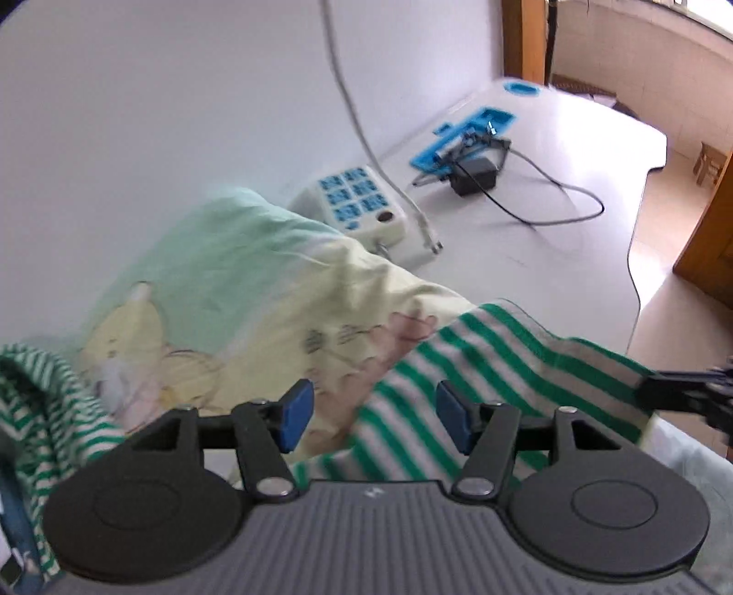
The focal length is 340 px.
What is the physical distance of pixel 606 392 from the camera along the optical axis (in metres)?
0.155

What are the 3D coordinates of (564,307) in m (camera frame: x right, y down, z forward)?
(0.205, 0.002, 0.340)

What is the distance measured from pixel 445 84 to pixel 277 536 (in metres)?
0.831

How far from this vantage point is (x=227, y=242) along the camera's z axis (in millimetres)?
313

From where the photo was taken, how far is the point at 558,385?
17.6 centimetres

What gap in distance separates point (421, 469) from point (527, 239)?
0.337m

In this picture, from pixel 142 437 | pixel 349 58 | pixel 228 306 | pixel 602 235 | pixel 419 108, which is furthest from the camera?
pixel 419 108

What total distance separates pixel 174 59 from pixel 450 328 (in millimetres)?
412

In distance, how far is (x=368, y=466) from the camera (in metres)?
0.174

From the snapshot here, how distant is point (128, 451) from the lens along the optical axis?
0.060 meters

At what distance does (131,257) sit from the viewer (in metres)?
0.334

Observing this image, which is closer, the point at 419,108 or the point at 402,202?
the point at 402,202

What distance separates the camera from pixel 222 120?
0.358m

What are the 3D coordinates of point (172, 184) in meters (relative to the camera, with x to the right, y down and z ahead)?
(-0.253, -0.149, 0.346)

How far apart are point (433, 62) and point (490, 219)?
0.443 meters

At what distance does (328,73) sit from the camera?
1.458 ft

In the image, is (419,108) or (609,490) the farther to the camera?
(419,108)

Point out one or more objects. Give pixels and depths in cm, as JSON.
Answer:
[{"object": "white power strip", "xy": [358, 206], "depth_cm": 43.1}, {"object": "green-and-white striped shirt", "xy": [495, 362], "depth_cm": 19.9}, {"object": "pale yellow-green blanket", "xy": [257, 302], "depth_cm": 26.4}, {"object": "black adapter", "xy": [474, 176], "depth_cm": 44.7}, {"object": "white table", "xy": [573, 256], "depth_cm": 37.6}]
